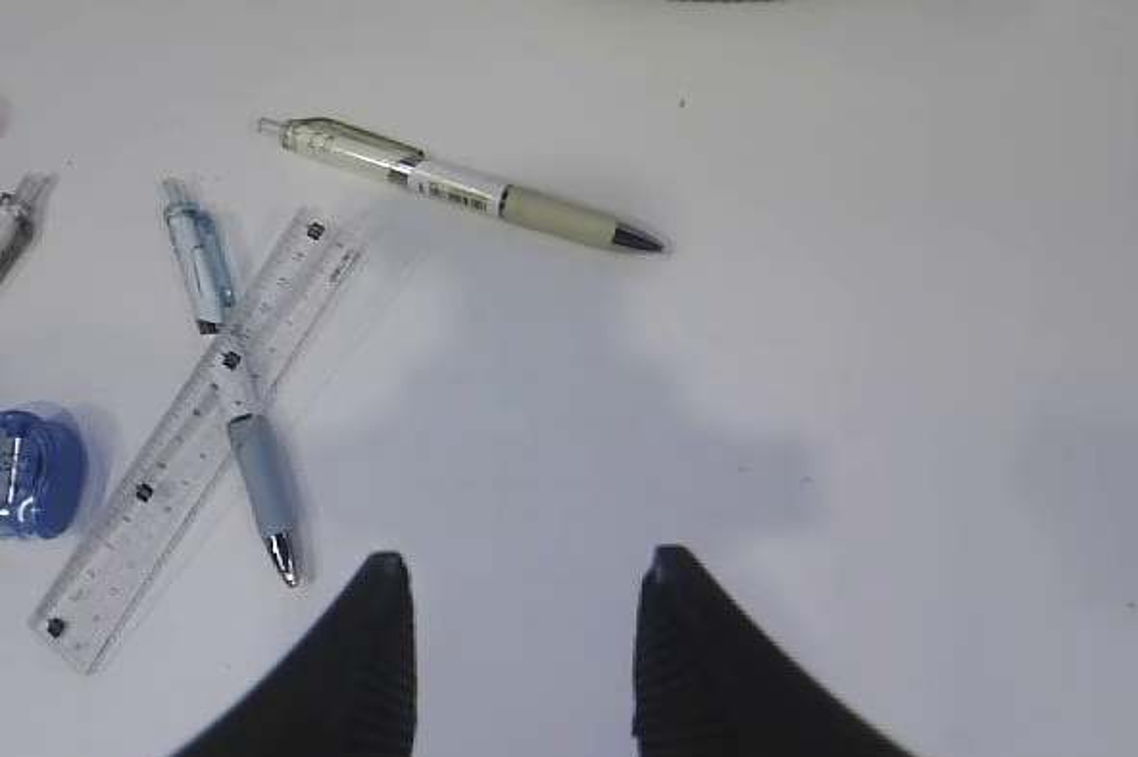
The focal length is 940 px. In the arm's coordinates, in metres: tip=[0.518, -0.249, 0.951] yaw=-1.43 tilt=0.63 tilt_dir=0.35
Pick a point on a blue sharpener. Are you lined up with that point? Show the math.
Blue sharpener: pixel (20, 473)
Going straight down, the gripper lands at: (588, 563)
Error right in the image ≈ -0.176 m
Error up in the image ≈ 0.029 m
Image right, in the arm's axes = (cos(yaw), sin(yaw)) = (cos(-1.43), sin(-1.43)) = (0.140, -0.990)
Image up, in the arm's axes = (-sin(yaw), cos(yaw)) = (0.990, 0.140)
Move = error right * image right + error up * image up = -0.176 * (0.140, -0.990) + 0.029 * (0.990, 0.140) = (0.004, 0.178) m
Target = tip + move = (0.518, -0.249) + (0.004, 0.178) = (0.522, -0.071) m
Distance to move = sqrt(0.004^2 + 0.178^2) = 0.178 m
Lined up (within 0.02 m)? 0.178 >= 0.02, so no
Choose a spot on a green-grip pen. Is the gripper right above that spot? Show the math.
Green-grip pen: pixel (468, 187)
Going straight down, the gripper lands at: (588, 563)
Error right in the image ≈ -0.037 m
Error up in the image ≈ 0.122 m
Image right, in the arm's axes = (cos(yaw), sin(yaw)) = (cos(-1.43), sin(-1.43)) = (0.140, -0.990)
Image up, in the arm's axes = (-sin(yaw), cos(yaw)) = (0.990, 0.140)
Move = error right * image right + error up * image up = -0.037 * (0.140, -0.990) + 0.122 * (0.990, 0.140) = (0.116, 0.054) m
Target = tip + move = (0.518, -0.249) + (0.116, 0.054) = (0.634, -0.195) m
Distance to move = sqrt(0.116^2 + 0.054^2) = 0.128 m
Lined up (within 0.02 m)? 0.128 >= 0.02, so no
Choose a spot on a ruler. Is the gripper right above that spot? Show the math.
Ruler: pixel (197, 446)
Going straight down, the gripper lands at: (588, 563)
Error right in the image ≈ -0.125 m
Error up in the image ≈ 0.038 m
Image right, in the arm's axes = (cos(yaw), sin(yaw)) = (cos(-1.43), sin(-1.43)) = (0.140, -0.990)
Image up, in the arm's axes = (-sin(yaw), cos(yaw)) = (0.990, 0.140)
Move = error right * image right + error up * image up = -0.125 * (0.140, -0.990) + 0.038 * (0.990, 0.140) = (0.020, 0.129) m
Target = tip + move = (0.518, -0.249) + (0.020, 0.129) = (0.538, -0.120) m
Distance to move = sqrt(0.020^2 + 0.129^2) = 0.131 m
Lined up (within 0.02 m)? 0.131 >= 0.02, so no
